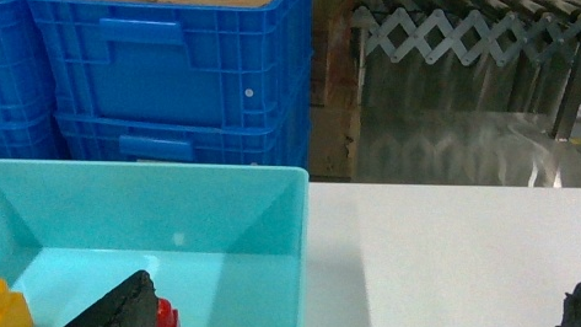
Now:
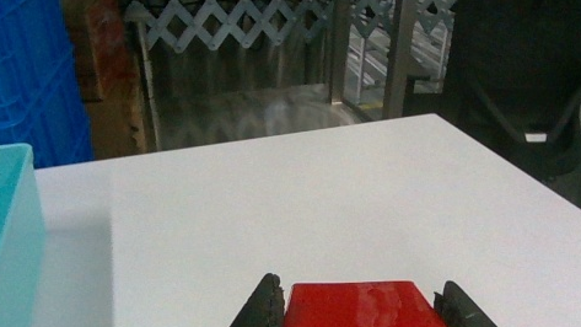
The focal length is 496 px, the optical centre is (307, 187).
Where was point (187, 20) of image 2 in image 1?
[409, 30]
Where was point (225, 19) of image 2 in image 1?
[449, 32]
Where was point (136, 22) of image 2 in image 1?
[361, 28]
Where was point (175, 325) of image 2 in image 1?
out of view
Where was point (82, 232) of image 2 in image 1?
[334, 270]
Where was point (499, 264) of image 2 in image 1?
out of view
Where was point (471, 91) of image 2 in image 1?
out of view
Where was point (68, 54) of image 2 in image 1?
[308, 59]
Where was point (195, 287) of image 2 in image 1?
out of view
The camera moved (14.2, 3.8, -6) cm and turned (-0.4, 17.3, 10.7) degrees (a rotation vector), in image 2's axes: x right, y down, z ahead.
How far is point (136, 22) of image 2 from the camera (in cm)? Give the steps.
Same point in image 1: (361, 28)
Lens distortion: small
Without the rotation = (361, 28) rotated by (0.4, -17.3, -10.7) degrees = (179, 27)
Parallax in x = 179 - 136 = 43 px
Pixels from centre = 179 - 307 = -128 px
Depth = (focal length × move right - pixels from centre × move ahead) / parallax = (496 × 14.2 - (-128) × (-6)) / 43 = (7043.2 - 768) / 43 = 6275.2 / 43 = 145.9 cm
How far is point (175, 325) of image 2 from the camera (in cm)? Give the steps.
Same point in image 1: out of view, so can't triangulate
Depth ≈ 43.6 cm
